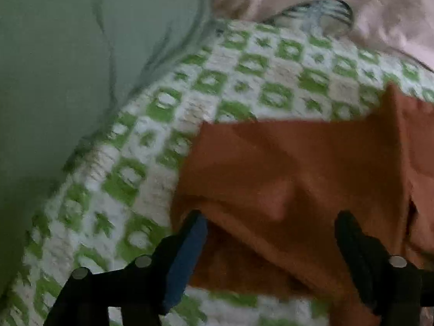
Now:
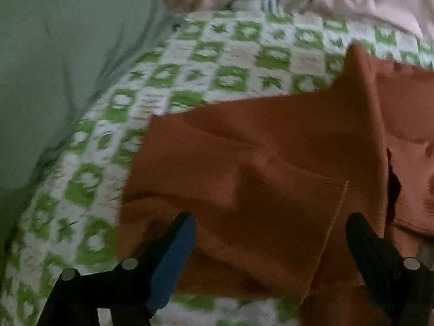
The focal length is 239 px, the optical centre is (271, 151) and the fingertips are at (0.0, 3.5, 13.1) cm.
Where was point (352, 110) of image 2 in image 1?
[383, 143]
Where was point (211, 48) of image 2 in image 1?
[256, 62]
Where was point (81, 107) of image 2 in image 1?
[121, 99]
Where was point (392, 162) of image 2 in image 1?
[411, 191]
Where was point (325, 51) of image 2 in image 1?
[359, 81]
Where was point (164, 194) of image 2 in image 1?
[214, 200]
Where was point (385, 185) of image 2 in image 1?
[404, 211]
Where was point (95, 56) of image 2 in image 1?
[140, 49]
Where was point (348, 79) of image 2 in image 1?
[384, 115]
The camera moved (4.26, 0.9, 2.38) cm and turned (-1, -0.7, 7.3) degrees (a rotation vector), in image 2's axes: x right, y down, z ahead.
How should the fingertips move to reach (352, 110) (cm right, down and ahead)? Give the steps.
In image 1: (383, 143)
Lens distortion: too large to triangulate
Depth ≈ 19.2 cm
Right of the camera ≈ 6.9 cm
Down from the camera ≈ -3.5 cm
Offset = (right, down, depth) - fingertips = (6.9, -3.5, 19.2) - (0.0, 3.5, 13.1) = (6.9, -7.0, 6.1) cm
Would the fingertips close on that exact spot? no
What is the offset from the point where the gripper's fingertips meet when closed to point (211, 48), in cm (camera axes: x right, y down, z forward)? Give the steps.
In image 1: (256, 62)
Lens distortion: too large to triangulate
Depth ≈ 26.7 cm
Right of the camera ≈ -7.4 cm
Down from the camera ≈ -12.6 cm
Offset = (right, down, depth) - fingertips = (-7.4, -12.6, 26.7) - (0.0, 3.5, 13.1) = (-7.4, -16.1, 13.6) cm
Would the fingertips close on that exact spot? no
